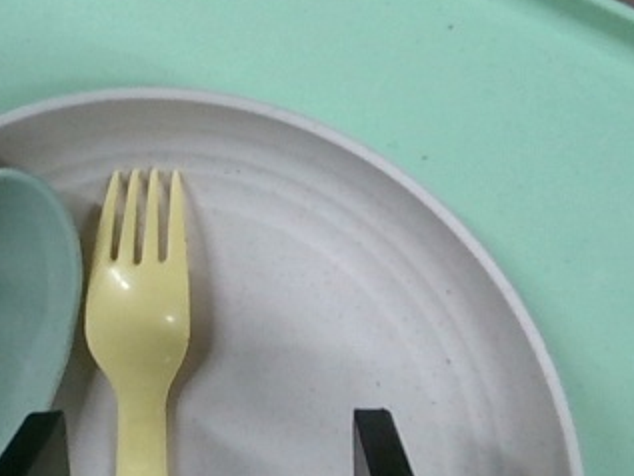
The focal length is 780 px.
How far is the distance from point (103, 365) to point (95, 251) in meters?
0.029

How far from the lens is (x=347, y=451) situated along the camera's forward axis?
20.6 cm

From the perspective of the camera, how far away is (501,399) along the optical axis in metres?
0.204

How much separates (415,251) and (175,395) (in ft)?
0.238

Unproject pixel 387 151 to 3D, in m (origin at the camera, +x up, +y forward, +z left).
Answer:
(0.024, 0.208, -0.018)

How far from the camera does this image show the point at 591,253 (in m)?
0.208

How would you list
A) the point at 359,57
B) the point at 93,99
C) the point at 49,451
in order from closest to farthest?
the point at 49,451, the point at 93,99, the point at 359,57

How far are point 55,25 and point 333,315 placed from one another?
0.111m

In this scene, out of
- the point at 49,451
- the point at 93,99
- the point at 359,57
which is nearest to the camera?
the point at 49,451

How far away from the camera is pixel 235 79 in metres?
0.209

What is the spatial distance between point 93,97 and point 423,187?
0.089m

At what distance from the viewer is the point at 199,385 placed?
205mm

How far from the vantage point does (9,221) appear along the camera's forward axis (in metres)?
0.193

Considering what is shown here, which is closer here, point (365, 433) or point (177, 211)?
point (365, 433)

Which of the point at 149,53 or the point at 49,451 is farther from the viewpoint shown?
the point at 149,53

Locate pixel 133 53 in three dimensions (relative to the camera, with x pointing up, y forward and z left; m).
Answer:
(0.052, 0.209, 0.051)

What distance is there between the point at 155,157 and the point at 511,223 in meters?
0.095

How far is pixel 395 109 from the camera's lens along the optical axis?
20.8 cm

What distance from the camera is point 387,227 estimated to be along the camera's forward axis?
0.646 feet

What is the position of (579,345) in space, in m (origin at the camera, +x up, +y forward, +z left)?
(-0.027, 0.208, -0.067)

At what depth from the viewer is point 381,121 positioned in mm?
208

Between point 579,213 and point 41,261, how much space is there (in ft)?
0.459

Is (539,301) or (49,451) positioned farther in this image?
(539,301)
